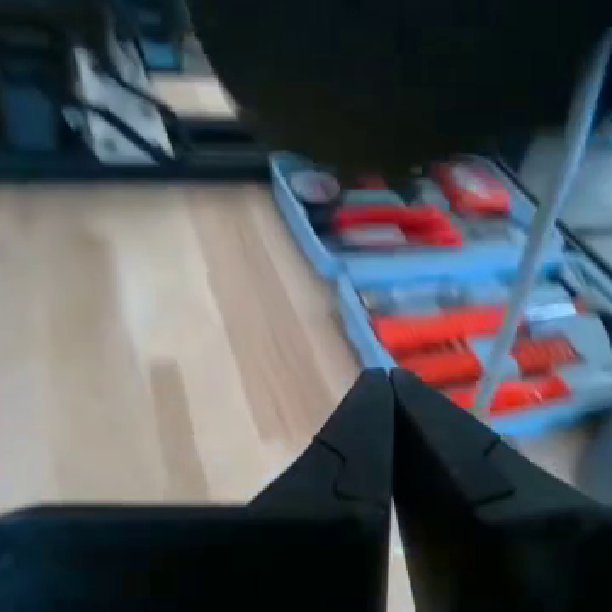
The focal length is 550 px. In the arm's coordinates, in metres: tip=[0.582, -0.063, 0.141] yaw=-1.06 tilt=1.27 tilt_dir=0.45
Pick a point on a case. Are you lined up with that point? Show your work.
Case: at (476, 289)
Where the gripper would land if lowered straight down: below the picture
Gap right in the picture ≈ 0.103 m
Gap up in the picture ≈ 0.210 m
Picture right, in the arm's axes = (cos(yaw), sin(yaw)) = (cos(-1.06), sin(-1.06)) = (0.489, -0.872)
Picture up, in the arm's axes = (-sin(yaw), cos(yaw)) = (0.872, 0.489)
Move = gap right * picture right + gap up * picture up = 0.103 * (0.489, -0.872) + 0.210 * (0.872, 0.489) = (0.233, 0.013) m
New position = tip + move = (0.582, -0.063) + (0.233, 0.013) = (0.815, -0.050) m
Length of the move = sqrt(0.233^2 + 0.013^2) = 0.233 m
Lined up (within 0.02 m)? 0.233 >= 0.02, so no
